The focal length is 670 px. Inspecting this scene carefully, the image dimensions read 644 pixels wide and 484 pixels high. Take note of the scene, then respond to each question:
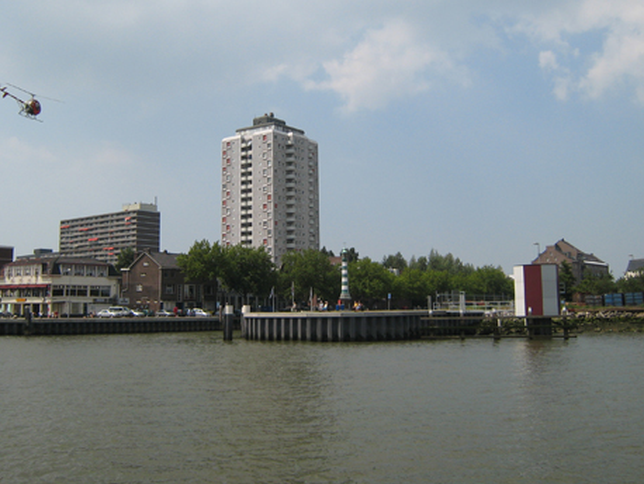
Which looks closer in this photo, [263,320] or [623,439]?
[623,439]

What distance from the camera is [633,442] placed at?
20764 mm

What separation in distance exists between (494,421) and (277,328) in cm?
4947

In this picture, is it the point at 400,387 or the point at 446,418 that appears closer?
the point at 446,418

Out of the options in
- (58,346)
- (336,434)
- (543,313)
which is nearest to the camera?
(336,434)

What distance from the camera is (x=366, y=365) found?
146 feet

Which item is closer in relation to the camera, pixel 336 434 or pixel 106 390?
pixel 336 434

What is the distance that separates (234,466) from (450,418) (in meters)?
9.26

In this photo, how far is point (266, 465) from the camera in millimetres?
18688

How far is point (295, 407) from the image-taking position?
1086 inches

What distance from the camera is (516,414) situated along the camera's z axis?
25462mm

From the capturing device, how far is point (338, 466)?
18.5 metres

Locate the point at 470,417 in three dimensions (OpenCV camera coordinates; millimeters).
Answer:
(5387, 6364, 24992)

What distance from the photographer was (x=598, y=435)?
2179 cm

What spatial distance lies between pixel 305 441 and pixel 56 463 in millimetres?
7259

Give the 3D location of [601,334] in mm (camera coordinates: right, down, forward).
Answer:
(32627, 10768, 80045)

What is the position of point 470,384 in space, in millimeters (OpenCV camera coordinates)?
(7314, 7045, 33833)

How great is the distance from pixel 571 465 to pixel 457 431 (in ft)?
15.2

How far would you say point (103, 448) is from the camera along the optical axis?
815 inches

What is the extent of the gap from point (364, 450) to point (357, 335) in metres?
50.1

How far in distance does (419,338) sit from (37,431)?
182 ft

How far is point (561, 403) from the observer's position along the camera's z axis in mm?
27973

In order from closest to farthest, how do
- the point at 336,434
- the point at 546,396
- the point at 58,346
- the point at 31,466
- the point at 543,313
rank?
1. the point at 31,466
2. the point at 336,434
3. the point at 546,396
4. the point at 58,346
5. the point at 543,313
